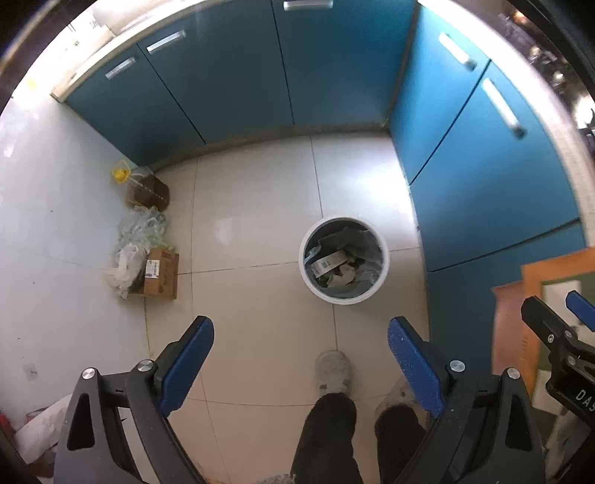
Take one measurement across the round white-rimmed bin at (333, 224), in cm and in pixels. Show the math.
True size ~ 24.8 cm
Edges: (298, 260), (389, 260)
Size in the image = 389 - 298 = 91 px
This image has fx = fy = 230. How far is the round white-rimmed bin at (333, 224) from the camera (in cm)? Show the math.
Depth = focal length * true size / size in the image = 230 * 24.8 / 91 = 62.7 cm
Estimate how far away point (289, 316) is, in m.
0.830
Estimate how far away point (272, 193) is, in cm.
93.4
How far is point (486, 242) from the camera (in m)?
0.369
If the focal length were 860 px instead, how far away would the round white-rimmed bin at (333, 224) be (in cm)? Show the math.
Depth = focal length * true size / size in the image = 860 * 24.8 / 91 = 234.4 cm
